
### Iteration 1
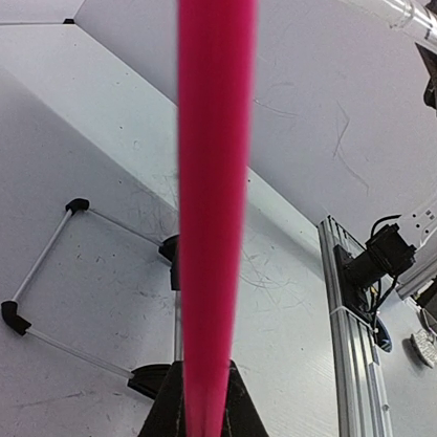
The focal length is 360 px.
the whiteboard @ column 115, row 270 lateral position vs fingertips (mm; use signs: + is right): -82

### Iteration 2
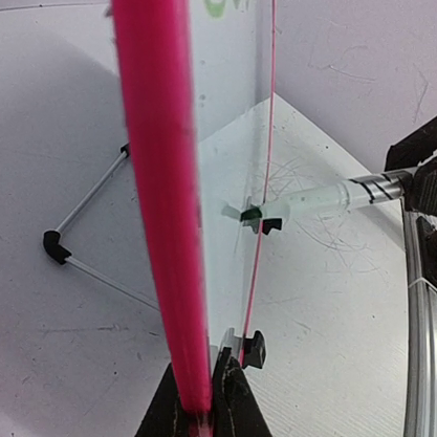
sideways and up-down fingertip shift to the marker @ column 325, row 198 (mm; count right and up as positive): (39, 36)

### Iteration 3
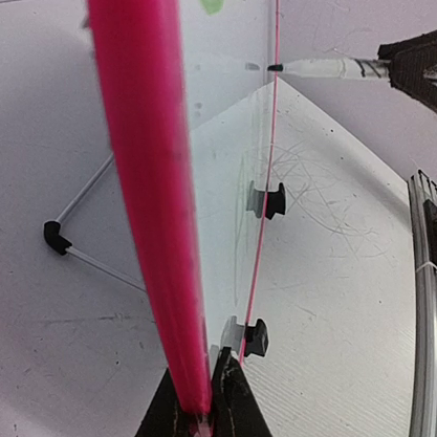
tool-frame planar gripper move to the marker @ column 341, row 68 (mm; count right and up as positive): (63, 73)

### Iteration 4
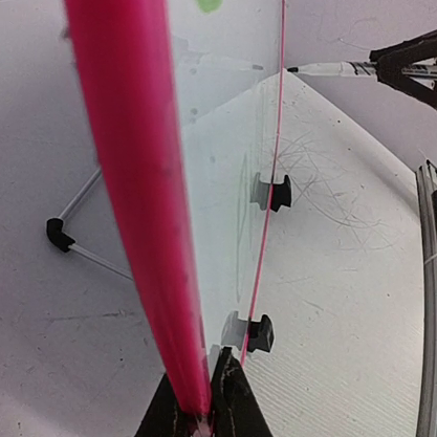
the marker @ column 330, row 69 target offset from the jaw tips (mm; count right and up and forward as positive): (81, 66, 166)

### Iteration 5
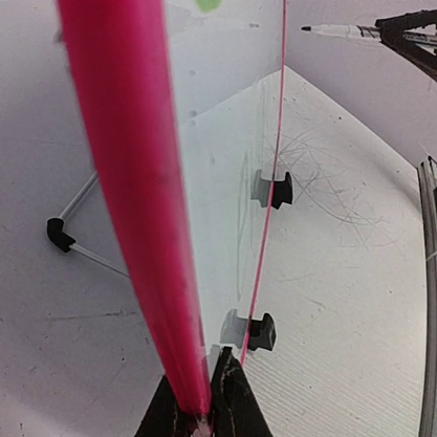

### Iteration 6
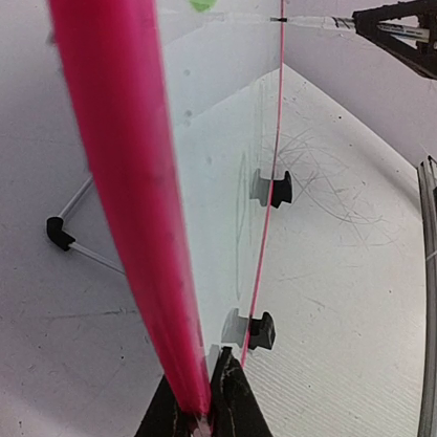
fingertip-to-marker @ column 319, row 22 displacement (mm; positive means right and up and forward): (86, 99, 216)
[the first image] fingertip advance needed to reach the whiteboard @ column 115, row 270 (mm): 185
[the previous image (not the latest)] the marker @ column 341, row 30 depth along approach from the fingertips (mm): 200
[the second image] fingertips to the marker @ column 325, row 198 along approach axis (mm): 38
